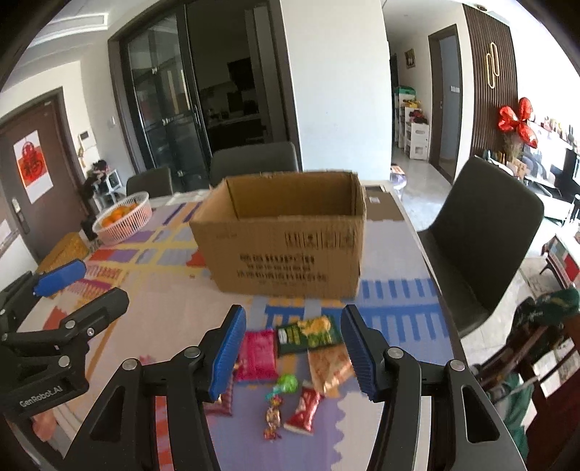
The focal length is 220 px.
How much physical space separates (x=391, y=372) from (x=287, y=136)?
60.53 inches

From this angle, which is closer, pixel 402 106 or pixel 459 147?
pixel 459 147

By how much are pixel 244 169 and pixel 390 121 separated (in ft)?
3.160

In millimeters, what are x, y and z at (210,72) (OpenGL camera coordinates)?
(-1334, 2851, -2564)

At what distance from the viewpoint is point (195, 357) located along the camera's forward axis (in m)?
0.071

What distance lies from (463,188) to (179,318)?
0.853 m

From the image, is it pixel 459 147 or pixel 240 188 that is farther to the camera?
pixel 459 147

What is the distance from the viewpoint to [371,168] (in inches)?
52.58

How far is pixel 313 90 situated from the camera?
106.8cm

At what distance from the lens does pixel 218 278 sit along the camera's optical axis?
342 mm

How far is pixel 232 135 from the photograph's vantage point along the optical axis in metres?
3.167

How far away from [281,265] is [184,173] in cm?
184.4

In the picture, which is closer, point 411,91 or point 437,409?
point 437,409

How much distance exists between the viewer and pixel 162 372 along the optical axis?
64 mm

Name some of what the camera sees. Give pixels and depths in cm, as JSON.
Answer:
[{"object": "open cardboard box", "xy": [286, 246], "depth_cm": 27.1}, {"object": "pink packet", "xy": [257, 355], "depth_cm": 26.0}, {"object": "green packet", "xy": [308, 333], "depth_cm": 28.3}, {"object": "red packet", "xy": [305, 409], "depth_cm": 19.6}, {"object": "orange-tan packet", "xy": [328, 366], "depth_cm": 22.5}]

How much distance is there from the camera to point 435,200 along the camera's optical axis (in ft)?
6.345

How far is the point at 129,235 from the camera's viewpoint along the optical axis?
1.923 feet

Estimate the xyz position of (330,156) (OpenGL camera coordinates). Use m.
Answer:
(0.234, 0.595, -1.329)
